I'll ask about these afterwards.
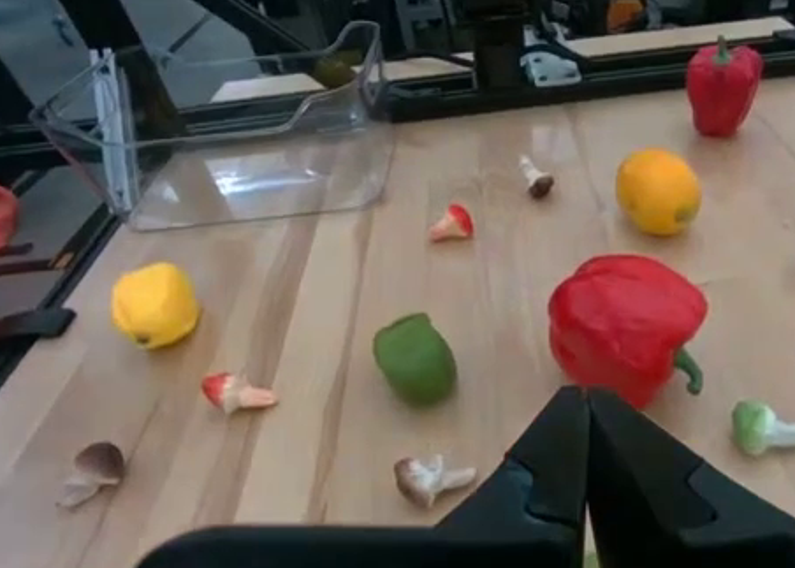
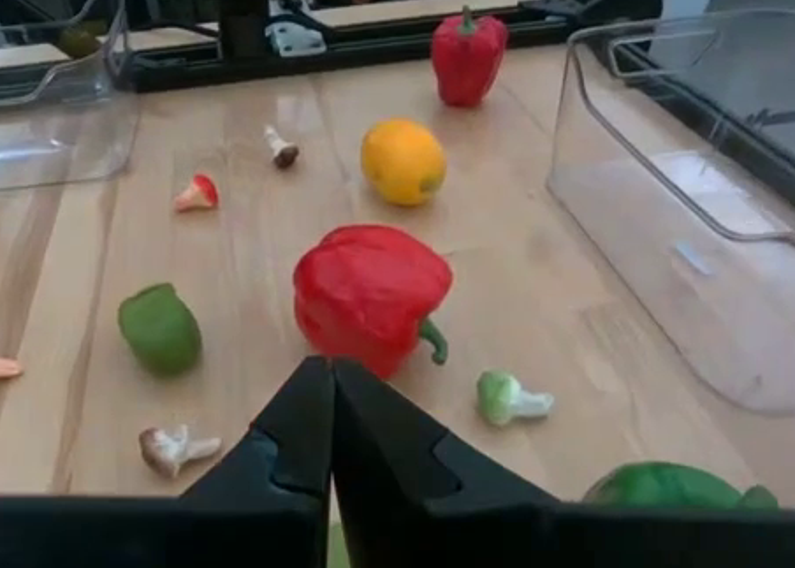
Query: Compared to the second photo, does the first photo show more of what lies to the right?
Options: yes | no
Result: no
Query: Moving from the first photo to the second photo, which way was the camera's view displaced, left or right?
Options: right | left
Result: right
